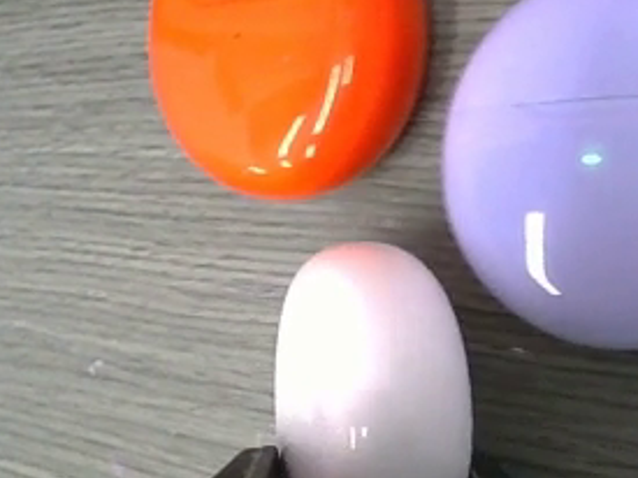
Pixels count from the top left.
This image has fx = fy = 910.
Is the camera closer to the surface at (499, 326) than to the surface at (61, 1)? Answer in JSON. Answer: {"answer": true}
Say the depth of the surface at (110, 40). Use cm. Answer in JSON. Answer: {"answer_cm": 19.2}
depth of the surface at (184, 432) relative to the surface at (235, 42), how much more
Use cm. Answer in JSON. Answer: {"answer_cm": 4.1}
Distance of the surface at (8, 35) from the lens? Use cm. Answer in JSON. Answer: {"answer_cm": 21.2}
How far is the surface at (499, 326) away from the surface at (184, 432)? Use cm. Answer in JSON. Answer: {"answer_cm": 7.6}
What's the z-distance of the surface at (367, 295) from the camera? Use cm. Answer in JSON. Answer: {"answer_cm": 12.8}
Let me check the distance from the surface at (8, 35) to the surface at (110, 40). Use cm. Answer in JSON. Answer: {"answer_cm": 3.3}
